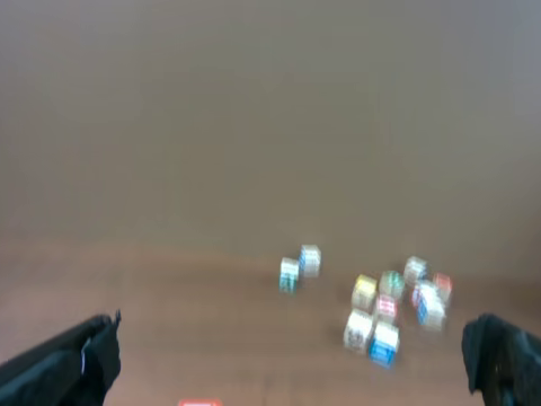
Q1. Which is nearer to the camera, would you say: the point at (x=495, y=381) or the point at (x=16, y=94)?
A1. The point at (x=495, y=381)

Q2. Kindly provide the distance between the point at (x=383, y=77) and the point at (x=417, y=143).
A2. 13.3 centimeters

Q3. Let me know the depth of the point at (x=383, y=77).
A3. 58.4 centimeters

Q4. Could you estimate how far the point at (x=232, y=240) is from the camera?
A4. 65.6 centimeters

